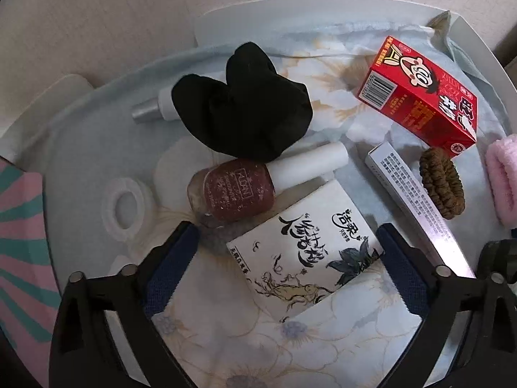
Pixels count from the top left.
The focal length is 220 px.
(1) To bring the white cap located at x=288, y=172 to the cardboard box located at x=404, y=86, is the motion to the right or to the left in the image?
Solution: right
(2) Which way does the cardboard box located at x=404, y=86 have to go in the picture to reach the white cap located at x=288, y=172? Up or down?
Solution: down
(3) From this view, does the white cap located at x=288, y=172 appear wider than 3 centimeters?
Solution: nope
